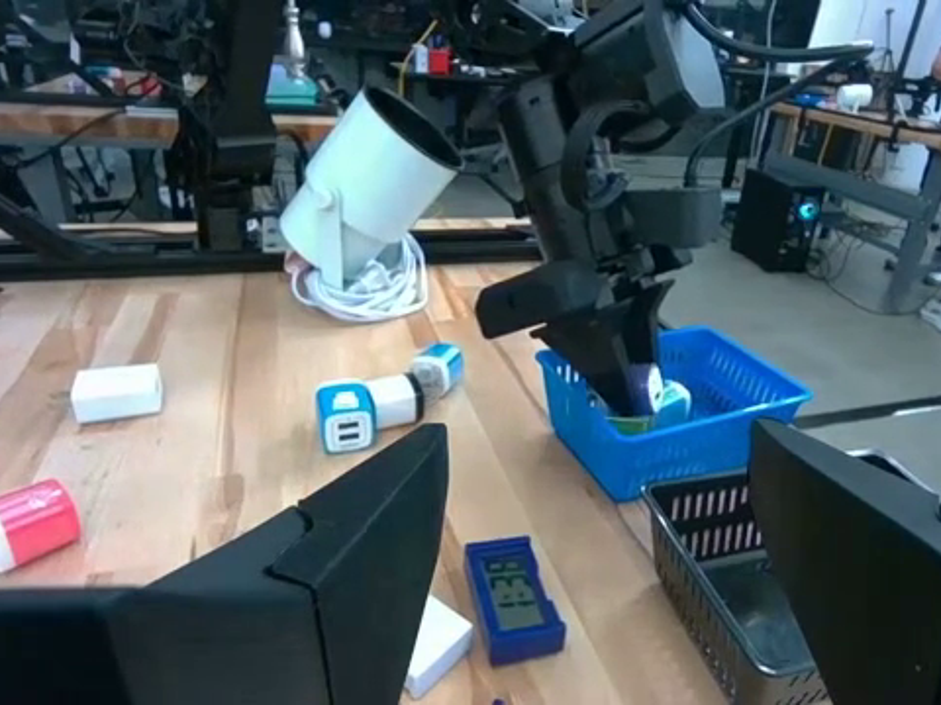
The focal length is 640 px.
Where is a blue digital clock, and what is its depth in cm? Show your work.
Pixel: (526, 629)
Edges: (476, 607), (544, 589)
Span in pixels = sqrt((544 - 476)^2 + (607 - 589)^2) = 70 px
True span ≈ 3.4 cm
Distance = focal length * true span / span in pixels = 640 * 3.4 / 70 = 31.1 cm
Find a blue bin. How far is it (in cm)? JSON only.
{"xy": [740, 388], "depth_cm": 46.3}
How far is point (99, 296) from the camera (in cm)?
58.6
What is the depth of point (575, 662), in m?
0.291
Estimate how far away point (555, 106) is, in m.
0.362
